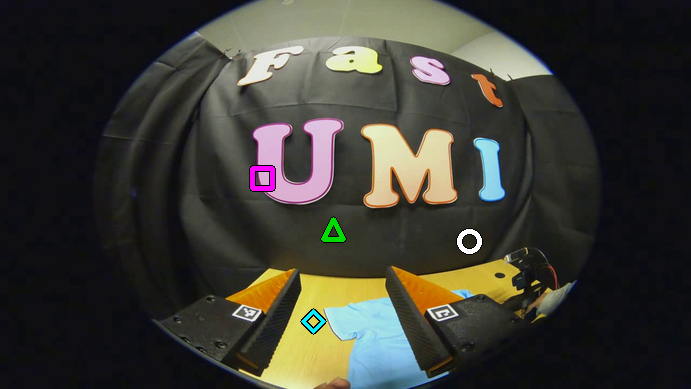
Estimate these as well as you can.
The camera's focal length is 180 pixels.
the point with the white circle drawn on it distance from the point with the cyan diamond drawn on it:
60.8 centimetres
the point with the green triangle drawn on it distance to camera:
53.8 centimetres
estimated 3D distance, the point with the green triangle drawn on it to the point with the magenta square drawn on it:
30.8 centimetres
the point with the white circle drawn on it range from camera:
51.4 centimetres
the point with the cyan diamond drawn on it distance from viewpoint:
32.4 centimetres
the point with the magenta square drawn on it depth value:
52.9 centimetres
